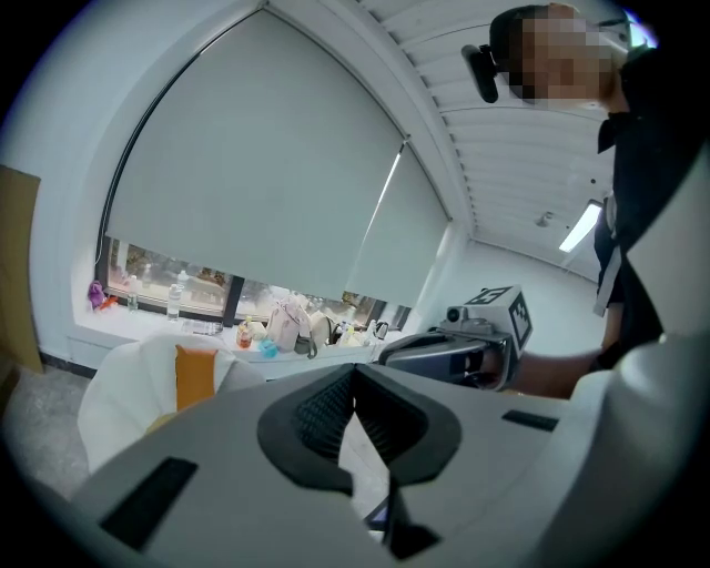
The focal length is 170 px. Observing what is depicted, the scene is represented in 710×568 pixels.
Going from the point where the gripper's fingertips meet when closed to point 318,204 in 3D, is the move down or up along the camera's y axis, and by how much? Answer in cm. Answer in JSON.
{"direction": "up", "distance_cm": 61.0}

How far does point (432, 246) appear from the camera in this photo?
2469 mm

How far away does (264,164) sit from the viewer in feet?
2.660

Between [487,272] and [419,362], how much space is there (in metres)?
3.769

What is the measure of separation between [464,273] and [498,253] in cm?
85.7

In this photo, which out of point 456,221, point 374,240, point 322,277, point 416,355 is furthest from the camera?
point 456,221

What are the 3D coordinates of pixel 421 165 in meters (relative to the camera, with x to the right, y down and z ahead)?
(0.792, -1.410, 1.699)

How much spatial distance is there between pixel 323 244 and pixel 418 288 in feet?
6.199

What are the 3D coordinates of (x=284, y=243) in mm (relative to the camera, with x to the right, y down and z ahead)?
(-470, -262, 1050)

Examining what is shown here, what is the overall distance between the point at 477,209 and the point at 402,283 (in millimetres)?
2030

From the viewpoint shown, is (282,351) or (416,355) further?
(282,351)

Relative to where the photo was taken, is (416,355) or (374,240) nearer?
(416,355)

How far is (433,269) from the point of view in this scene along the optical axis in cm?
275.1

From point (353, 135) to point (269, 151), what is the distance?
68.7 centimetres

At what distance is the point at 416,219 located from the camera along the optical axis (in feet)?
6.400

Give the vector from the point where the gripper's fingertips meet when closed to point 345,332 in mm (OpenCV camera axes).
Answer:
(-98, 414, 1423)

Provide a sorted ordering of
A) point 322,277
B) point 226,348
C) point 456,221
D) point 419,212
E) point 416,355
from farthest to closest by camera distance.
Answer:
point 456,221 → point 419,212 → point 322,277 → point 226,348 → point 416,355

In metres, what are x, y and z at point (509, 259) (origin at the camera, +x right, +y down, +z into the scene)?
(3.080, -0.473, 2.621)

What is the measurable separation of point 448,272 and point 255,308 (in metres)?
3.028

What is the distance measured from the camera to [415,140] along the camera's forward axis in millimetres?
1426

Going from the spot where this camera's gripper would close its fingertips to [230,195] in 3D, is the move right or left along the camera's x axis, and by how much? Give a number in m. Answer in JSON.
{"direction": "left", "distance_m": 0.718}

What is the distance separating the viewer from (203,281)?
1020 mm

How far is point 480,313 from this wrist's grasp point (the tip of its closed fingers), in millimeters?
149

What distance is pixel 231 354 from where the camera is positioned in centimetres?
74.0

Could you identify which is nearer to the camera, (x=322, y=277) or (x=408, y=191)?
(x=322, y=277)

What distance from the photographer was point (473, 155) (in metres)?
1.509

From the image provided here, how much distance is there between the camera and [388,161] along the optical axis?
1365 millimetres
